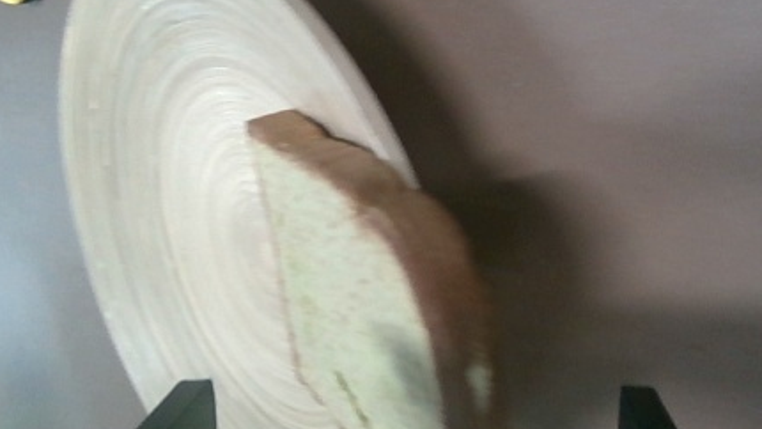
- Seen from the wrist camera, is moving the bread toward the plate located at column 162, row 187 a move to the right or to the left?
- Left.
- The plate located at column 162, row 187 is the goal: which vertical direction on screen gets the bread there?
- Up.
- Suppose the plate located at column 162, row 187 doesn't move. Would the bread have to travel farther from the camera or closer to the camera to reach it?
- Farther.
